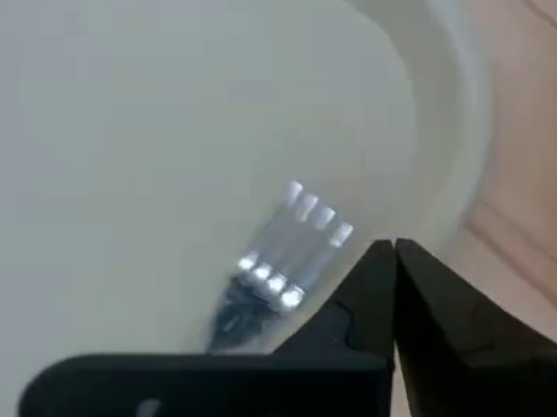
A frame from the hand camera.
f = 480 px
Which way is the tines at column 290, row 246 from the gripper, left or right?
Left.
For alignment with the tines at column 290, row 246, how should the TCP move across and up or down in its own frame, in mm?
29 millimeters left, then 22 millimeters down.
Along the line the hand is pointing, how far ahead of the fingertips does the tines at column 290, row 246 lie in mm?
Roughly 49 millimeters.
